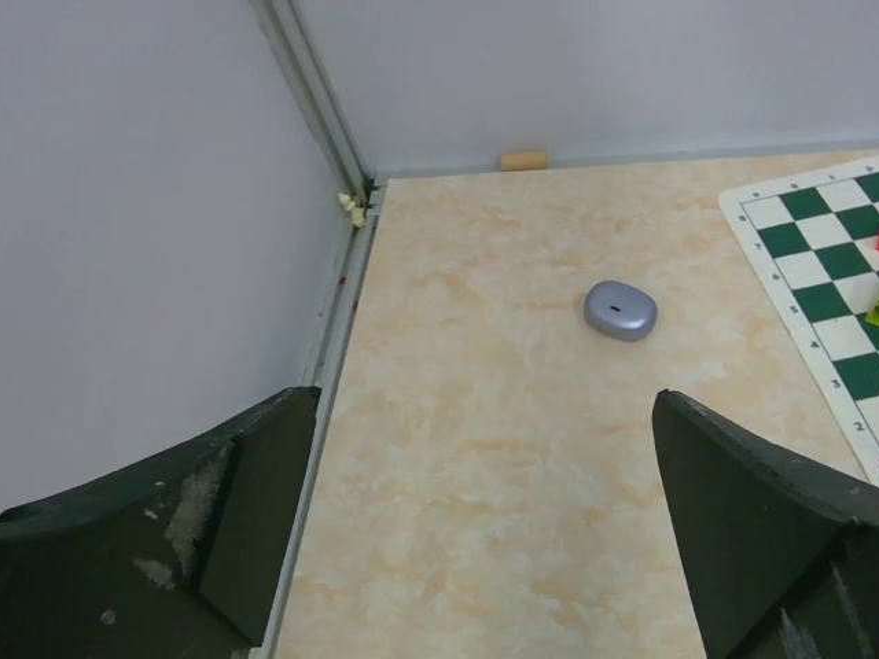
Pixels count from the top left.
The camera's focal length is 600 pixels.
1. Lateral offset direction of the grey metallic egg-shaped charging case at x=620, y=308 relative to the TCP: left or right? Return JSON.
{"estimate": "right"}
